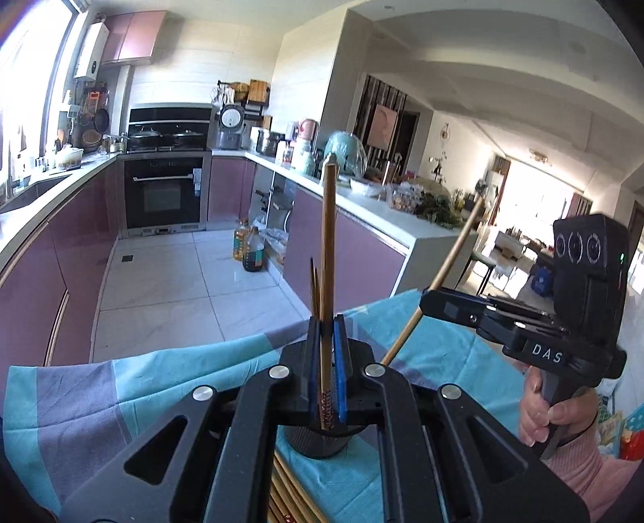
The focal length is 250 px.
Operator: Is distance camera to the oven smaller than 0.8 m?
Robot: no
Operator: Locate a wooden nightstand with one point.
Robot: not visible
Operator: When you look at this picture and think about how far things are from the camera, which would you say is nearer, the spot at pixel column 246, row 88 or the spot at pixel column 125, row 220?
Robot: the spot at pixel column 125, row 220
